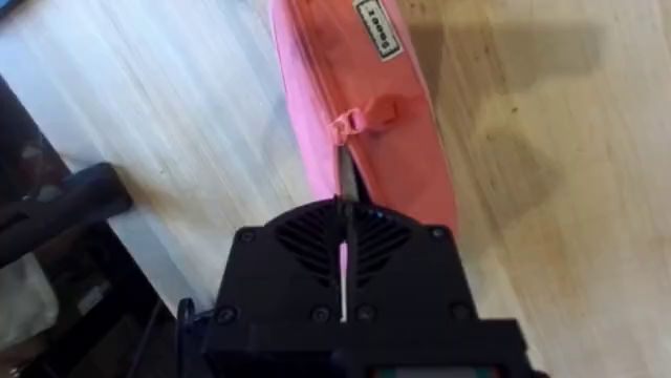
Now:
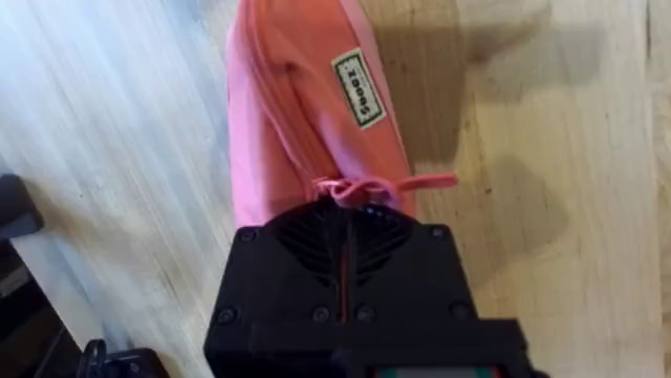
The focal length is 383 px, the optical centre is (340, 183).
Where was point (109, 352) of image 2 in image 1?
[197, 311]
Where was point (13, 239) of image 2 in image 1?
[109, 219]
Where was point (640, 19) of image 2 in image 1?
out of view
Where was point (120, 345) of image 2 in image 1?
[205, 304]
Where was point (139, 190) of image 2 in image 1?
[209, 159]
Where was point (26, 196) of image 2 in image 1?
[117, 179]
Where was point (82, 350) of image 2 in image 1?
[174, 312]
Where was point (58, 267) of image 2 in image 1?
[147, 239]
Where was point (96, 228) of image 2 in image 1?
[176, 199]
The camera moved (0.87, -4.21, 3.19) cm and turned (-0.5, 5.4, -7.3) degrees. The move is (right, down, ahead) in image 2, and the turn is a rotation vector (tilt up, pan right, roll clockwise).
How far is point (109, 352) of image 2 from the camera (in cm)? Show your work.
Same point in image 1: (197, 311)
Lens distortion: small
Corrected for the turn = (197, 311) rotated by (0.5, -5.4, 7.3) degrees = (139, 290)
Parallax in y = 290 − 352 = -62 px
Pixels from centre = 290 − 183 = 107 px
Depth = (focal length × move down − pixels from centre × move ahead) ÷ parallax = (383 × (-4.21) − 107 × 3.19) ÷ (-62) = (-1612.43 − 341.33) ÷ (-62) = -1953.76 ÷ (-62) = 31.5 cm
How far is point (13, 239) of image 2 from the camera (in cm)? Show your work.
Same point in image 1: (109, 219)
Lens distortion: small
Corrected for the turn = (109, 219) rotated by (0.5, -5.4, 7.3) degrees = (54, 184)
Parallax in y = 184 − 239 = -55 px
Pixels from centre = 184 − 183 = 1 px
Depth = (focal length × move down − pixels from centre × move ahead) ÷ parallax = (383 × (-4.21) − 1 × 3.19) ÷ (-55) = (-1612.43 − 3.19) ÷ (-55) = -1615.62 ÷ (-55) = 29.4 cm
